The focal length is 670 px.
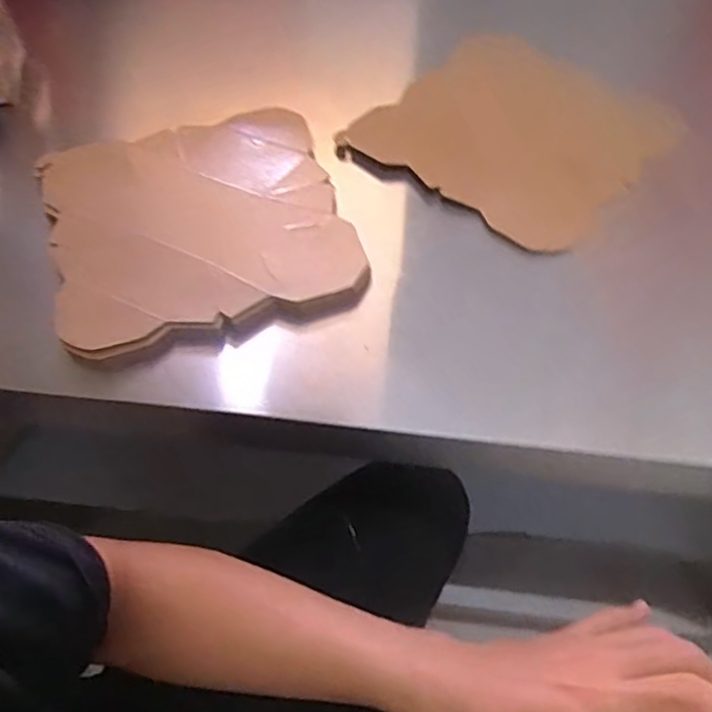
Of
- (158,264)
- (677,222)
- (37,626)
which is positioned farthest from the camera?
(677,222)

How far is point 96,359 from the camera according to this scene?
1.655ft

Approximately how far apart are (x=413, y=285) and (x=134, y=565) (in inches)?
14.09

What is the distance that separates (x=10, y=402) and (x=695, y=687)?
48.7 centimetres

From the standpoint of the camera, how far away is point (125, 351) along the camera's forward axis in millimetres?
509

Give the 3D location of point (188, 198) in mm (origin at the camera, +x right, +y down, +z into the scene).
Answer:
(-146, -138, 588)

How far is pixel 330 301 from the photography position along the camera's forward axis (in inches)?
20.86

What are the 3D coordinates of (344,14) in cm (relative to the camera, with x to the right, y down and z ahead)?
(-2.0, -57.6, 113.4)

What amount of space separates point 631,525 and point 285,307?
0.737 metres

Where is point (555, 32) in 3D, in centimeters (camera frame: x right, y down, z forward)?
(34.2, -55.4, 115.1)

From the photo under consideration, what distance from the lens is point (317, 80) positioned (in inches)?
54.63

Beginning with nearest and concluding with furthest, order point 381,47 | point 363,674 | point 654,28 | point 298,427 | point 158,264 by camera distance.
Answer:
point 363,674 < point 298,427 < point 158,264 < point 654,28 < point 381,47

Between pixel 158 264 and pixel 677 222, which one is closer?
pixel 158 264

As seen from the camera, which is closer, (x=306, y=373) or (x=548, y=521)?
(x=306, y=373)

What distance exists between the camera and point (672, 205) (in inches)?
25.68

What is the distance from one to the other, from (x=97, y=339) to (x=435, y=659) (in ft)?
1.076

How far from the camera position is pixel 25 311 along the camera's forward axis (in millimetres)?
551

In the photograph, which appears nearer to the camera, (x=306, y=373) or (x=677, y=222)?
(x=306, y=373)

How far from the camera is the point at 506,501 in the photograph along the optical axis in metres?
1.000

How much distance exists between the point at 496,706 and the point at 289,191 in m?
0.429

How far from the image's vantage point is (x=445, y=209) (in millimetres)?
607

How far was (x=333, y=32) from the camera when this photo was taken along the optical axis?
1.254 m

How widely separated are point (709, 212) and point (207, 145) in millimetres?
494
